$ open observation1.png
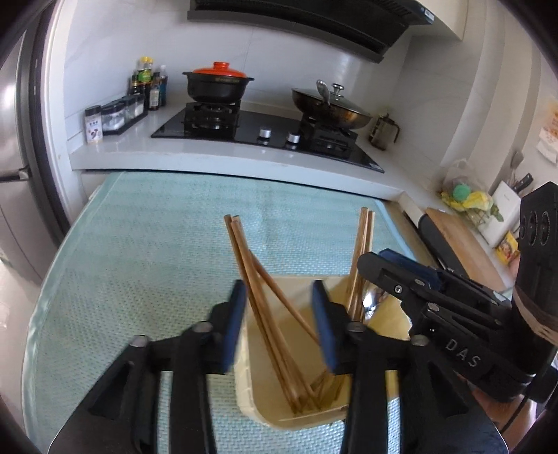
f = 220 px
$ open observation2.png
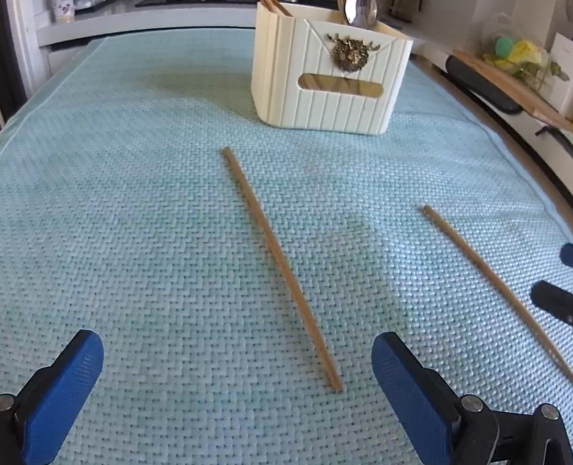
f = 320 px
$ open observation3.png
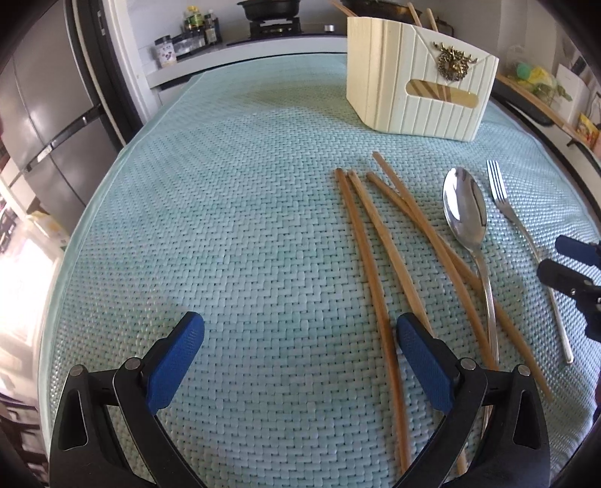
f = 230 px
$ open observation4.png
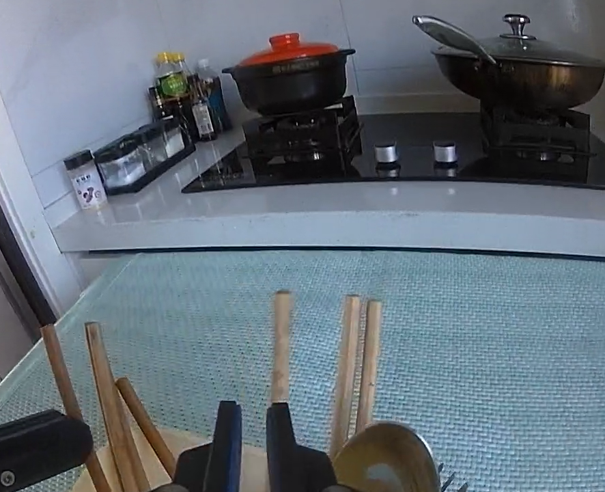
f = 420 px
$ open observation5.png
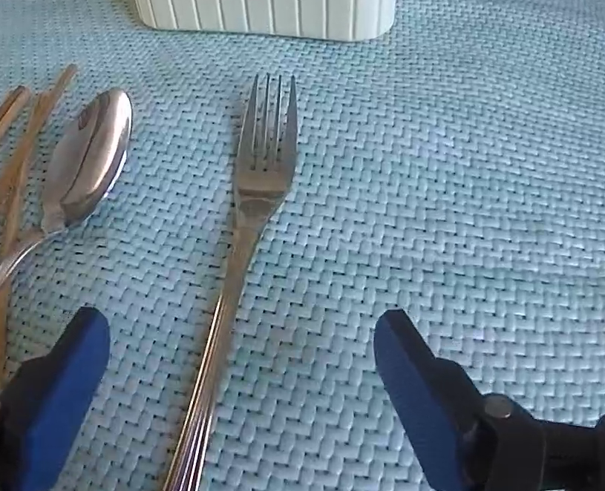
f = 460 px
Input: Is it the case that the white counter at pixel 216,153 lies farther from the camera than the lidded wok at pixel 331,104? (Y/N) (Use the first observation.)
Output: N
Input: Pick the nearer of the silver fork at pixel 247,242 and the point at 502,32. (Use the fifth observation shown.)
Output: The silver fork at pixel 247,242 is nearer.
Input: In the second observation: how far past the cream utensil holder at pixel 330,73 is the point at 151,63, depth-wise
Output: Just about 154 mm.
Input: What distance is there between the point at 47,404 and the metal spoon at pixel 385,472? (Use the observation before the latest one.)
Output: Around 405 mm, point to point.
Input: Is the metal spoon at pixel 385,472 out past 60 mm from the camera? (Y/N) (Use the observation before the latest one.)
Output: Y
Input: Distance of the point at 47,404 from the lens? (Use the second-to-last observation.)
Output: The point at 47,404 sits about 366 mm away.
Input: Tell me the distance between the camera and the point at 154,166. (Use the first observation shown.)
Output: 451 mm from the camera.
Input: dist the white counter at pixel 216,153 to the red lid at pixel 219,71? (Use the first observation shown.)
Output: 323 mm
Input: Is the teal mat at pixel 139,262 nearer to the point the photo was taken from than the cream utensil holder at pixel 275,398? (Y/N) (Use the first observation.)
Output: N
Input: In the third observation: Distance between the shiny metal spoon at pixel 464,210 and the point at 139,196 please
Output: Best guess: 282 mm.
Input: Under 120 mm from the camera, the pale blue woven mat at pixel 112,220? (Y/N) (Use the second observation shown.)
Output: N
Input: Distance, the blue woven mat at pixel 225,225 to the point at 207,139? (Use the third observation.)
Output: It's about 142 mm.
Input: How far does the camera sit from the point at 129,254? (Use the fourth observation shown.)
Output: It's roughly 647 mm from the lens.
